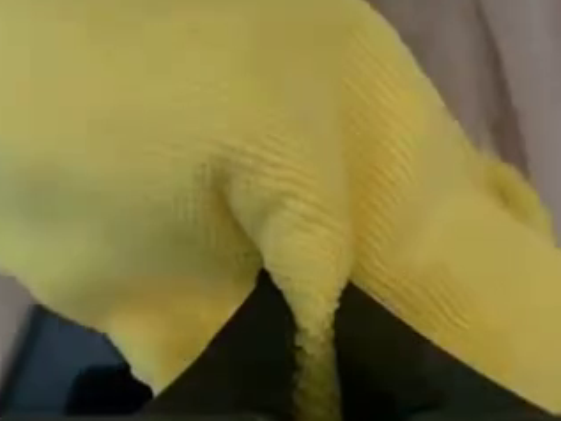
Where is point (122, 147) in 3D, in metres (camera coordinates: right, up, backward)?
(-0.028, 0.011, -0.102)

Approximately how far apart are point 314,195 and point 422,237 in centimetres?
2.3

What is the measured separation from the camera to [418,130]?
0.11 metres

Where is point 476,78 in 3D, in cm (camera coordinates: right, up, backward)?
(6.4, 4.3, -18.8)

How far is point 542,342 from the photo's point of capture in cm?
10.9

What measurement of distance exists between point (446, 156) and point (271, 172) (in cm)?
3.8

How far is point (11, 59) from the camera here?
10.7cm

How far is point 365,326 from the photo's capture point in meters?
0.08

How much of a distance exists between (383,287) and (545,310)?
35 millimetres

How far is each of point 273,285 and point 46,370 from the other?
3.85 inches

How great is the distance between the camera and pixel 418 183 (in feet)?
0.35

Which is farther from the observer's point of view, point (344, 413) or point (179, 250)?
point (179, 250)

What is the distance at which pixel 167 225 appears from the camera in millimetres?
103

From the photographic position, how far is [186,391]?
0.06m

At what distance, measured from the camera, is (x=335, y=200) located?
99 mm

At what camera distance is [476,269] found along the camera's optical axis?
0.11m

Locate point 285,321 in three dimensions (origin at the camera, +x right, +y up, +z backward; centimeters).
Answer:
(0.1, -1.6, -8.1)

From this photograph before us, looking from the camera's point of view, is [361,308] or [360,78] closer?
[361,308]

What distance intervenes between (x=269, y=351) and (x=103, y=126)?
5.5cm

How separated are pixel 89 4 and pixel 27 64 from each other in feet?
0.06
